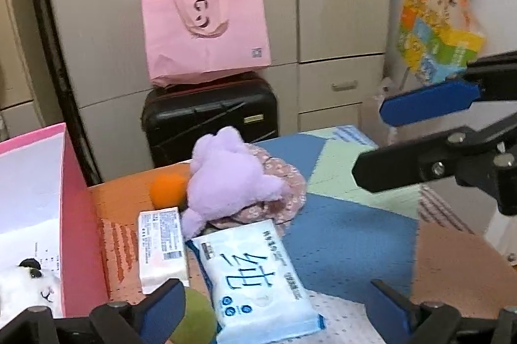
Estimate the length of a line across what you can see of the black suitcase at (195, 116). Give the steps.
Actual size: about 34.7 cm
Edges: (142, 130), (275, 95)
Size in the image = sqrt((275 - 142)^2 + (130 - 95)^2) = 138 px
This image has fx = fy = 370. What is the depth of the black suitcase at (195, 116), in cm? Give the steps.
Distance from the camera = focal length * actual size / size in the image = 370 * 34.7 / 138 = 93.0 cm
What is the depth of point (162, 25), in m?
0.816
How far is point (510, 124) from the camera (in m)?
0.101
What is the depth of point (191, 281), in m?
0.305
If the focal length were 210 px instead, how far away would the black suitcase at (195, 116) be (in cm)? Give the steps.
Distance from the camera = focal length * actual size / size in the image = 210 * 34.7 / 138 = 52.8 cm
